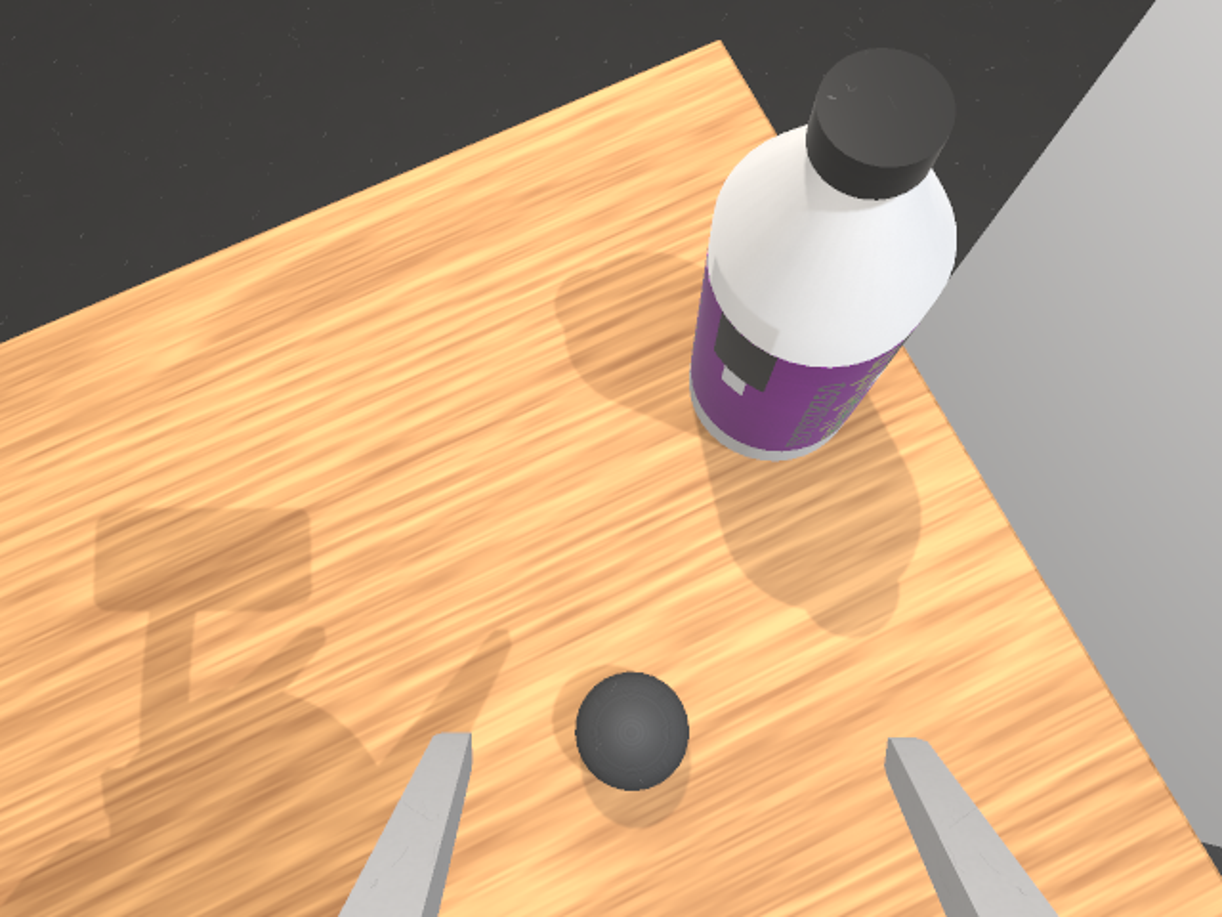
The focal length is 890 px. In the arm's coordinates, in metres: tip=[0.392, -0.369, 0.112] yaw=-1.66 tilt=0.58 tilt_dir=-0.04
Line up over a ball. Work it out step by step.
Ball: pixel (632, 730)
Where the gripper would land: (657, 718)
Gap right in the picture ≈ -0.009 m
Gap up in the picture ≈ -0.004 m
Picture right, in the arm's axes = (cos(yaw), sin(yaw)) = (cos(-1.66), sin(-1.66)) = (-0.089, -0.996)
Picture up, in the arm's axes = (-sin(yaw), cos(yaw)) = (0.996, -0.089)
Move = gap right * picture right + gap up * picture up = -0.009 * (-0.089, -0.996) + (-0.004) * (0.996, -0.089) = (-0.003, 0.009) m
Target = tip + move = (0.392, -0.369) + (-0.003, 0.009) = (0.389, -0.360) m
Distance to move = sqrt((-0.003)^2 + 0.009^2) = 0.009 m
Lined up before the move (within 0.02 m)? 0.009 < 0.02, so yes
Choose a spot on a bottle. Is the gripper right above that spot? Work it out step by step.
Bottle: pixel (823, 258)
Where the gripper would land: (657, 718)
Gap right in the picture ≈ 0.039 m
Gap up in the picture ≈ 0.112 m
Picture right, in the arm's axes = (cos(yaw), sin(yaw)) = (cos(-1.66), sin(-1.66)) = (-0.089, -0.996)
Picture up, in the arm's axes = (-sin(yaw), cos(yaw)) = (0.996, -0.089)
Move = gap right * picture right + gap up * picture up = 0.039 * (-0.089, -0.996) + 0.112 * (0.996, -0.089) = (0.108, -0.049) m
Target = tip + move = (0.392, -0.369) + (0.108, -0.049) = (0.500, -0.418) m
Distance to move = sqrt(0.108^2 + (-0.049)^2) = 0.119 m
Lined up (within 0.02 m)? 0.119 >= 0.02, so no
